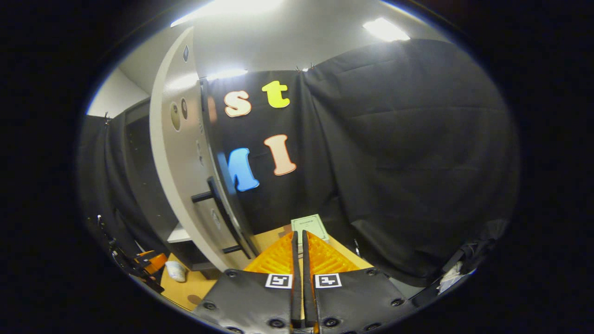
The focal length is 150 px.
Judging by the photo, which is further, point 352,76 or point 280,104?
point 280,104

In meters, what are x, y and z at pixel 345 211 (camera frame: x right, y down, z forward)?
(0.339, 0.329, 0.993)

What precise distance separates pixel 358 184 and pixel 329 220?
1.356ft

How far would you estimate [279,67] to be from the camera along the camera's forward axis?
1.032 metres

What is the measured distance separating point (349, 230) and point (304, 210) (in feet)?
1.305

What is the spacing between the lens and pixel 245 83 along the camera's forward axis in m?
0.885

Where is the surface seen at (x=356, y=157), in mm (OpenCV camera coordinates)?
(368, -95, 891)

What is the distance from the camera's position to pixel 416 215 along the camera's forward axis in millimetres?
604

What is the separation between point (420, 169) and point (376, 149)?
0.295 m

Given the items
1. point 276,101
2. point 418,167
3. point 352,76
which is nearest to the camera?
point 418,167

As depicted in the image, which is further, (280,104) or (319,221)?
(280,104)

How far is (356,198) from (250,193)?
700mm

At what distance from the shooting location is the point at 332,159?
3.255 feet

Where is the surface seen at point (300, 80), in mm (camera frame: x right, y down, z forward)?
(21, -889, 1071)

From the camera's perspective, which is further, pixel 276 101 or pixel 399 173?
pixel 276 101

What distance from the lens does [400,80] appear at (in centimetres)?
54.0

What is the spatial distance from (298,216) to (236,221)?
716mm

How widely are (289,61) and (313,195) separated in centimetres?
140.8

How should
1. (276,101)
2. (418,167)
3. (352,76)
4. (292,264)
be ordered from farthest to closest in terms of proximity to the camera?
(276,101)
(352,76)
(418,167)
(292,264)

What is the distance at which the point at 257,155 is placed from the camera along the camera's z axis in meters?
0.947

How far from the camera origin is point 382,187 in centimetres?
77.3

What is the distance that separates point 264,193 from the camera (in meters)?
0.976

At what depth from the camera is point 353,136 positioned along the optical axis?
879mm
